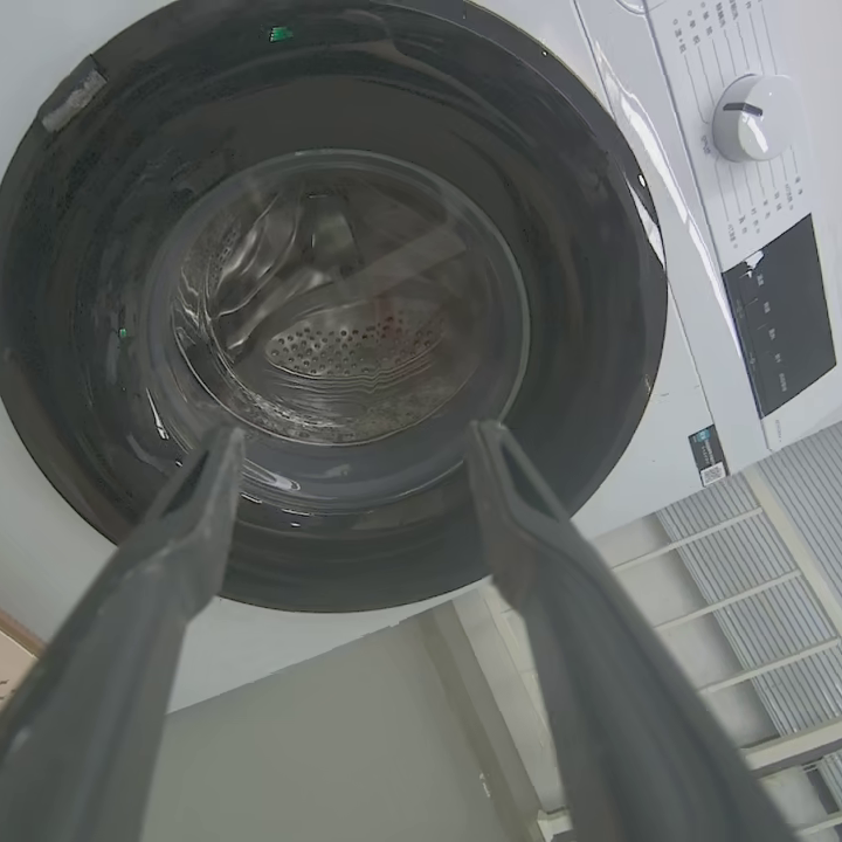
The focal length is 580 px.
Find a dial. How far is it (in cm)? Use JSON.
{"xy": [757, 118], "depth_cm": 37.7}
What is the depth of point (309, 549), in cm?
53.1
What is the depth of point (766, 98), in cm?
37.6
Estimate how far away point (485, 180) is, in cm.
38.3
